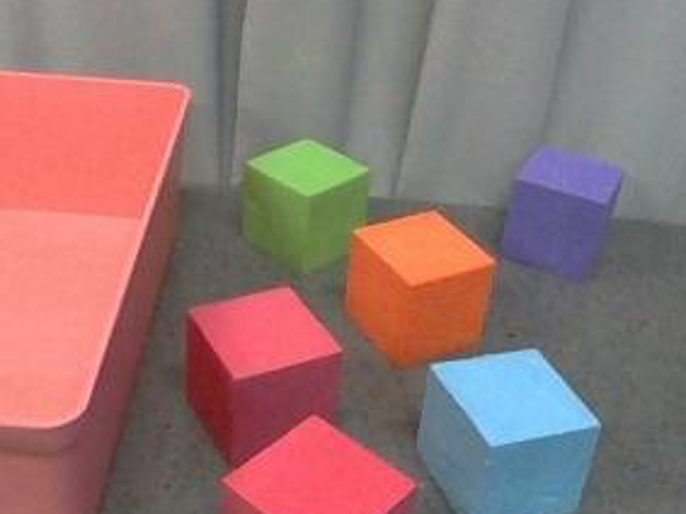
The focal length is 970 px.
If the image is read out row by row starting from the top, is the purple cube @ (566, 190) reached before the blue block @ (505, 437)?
Yes.
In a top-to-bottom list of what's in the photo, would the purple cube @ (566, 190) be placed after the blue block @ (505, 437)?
No.
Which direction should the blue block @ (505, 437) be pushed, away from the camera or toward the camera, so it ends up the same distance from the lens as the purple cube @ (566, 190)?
Away from the camera.
